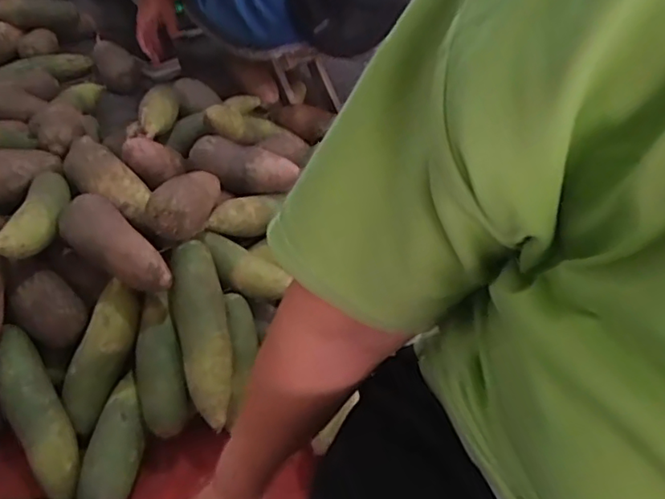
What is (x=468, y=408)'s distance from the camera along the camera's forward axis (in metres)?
0.311

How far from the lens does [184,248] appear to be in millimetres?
657

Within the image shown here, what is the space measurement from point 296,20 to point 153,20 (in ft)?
0.924

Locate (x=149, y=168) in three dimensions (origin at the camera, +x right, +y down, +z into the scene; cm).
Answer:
(-24.6, -10.8, 75.1)

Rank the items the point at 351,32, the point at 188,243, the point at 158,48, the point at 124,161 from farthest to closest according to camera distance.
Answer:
the point at 158,48
the point at 351,32
the point at 124,161
the point at 188,243

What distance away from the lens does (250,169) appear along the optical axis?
81.4 centimetres

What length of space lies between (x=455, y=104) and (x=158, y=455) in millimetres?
566

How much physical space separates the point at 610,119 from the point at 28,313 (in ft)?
2.070

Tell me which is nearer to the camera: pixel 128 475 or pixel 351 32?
pixel 128 475

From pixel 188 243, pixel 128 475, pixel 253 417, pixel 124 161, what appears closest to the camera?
pixel 253 417

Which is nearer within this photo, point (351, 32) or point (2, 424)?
point (2, 424)

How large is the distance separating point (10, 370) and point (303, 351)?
0.407 metres

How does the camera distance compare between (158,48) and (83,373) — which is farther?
(158,48)

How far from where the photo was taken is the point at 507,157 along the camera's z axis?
0.193m

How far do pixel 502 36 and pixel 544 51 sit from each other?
0.046ft

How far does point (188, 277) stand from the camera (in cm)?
64.4

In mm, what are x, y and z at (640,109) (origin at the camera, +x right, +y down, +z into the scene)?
(86, -39, 183)

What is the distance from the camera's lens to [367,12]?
1.017 m

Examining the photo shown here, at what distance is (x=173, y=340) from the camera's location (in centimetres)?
65.2

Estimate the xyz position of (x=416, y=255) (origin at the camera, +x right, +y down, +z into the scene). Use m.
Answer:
(0.036, 0.003, 0.268)

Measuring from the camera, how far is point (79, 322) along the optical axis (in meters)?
0.648

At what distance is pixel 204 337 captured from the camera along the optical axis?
0.625 metres

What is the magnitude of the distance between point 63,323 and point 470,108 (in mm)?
586
